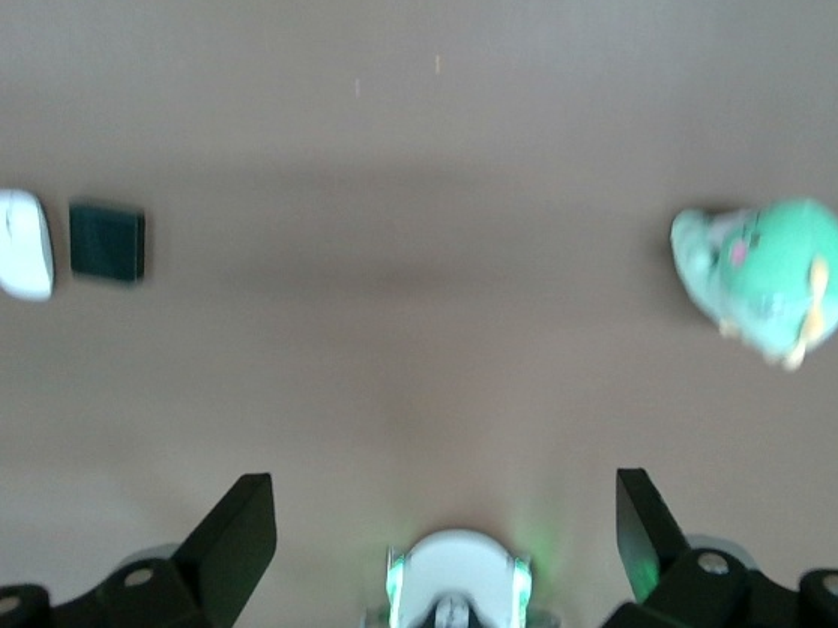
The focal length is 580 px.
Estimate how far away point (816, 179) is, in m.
0.593
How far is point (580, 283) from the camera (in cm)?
63.3
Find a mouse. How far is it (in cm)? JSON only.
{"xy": [23, 245], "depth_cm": 62.5}
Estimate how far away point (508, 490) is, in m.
0.718
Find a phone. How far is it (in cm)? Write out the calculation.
Pixel: (108, 242)
Edge pixels: (107, 205), (107, 280)
Size in pixels = 280 - 205 = 75 px
Physical size ~ 8.3 cm
Depth = focal length * physical size / size in pixels = 580 * 8.3 / 75 = 64.2 cm
